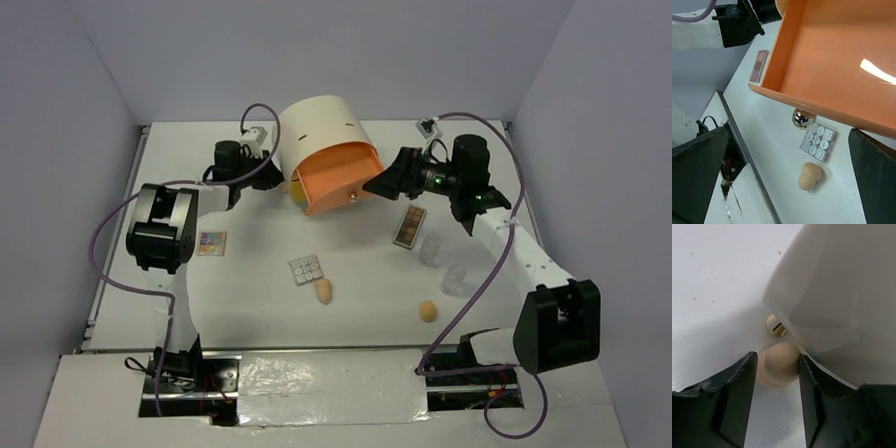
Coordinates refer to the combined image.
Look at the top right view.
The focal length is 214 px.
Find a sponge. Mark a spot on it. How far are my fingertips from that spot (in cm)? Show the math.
Where the fingertips would meet: pixel (786, 132), depth ≈ 14.9 cm
Sponge: pixel (810, 175), depth ≈ 38.6 cm
Forward = object depth - fingertip depth = 38.6 - 14.9 = 23.7 cm
Right of the fingertips ≈ 3.3 cm
Down from the fingertips ≈ 10.9 cm
Distance = √(forward² + right² + down²) = √(23.7² + 3.3² + 10.9²) = 26.3 cm
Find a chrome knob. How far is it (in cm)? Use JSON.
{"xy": [803, 118], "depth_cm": 19.6}
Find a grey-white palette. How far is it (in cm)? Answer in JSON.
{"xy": [816, 141], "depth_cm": 42.4}
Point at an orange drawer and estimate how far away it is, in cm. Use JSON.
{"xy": [861, 47], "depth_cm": 20.6}
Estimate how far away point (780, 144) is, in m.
0.51
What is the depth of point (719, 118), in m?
0.77
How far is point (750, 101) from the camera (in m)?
0.67
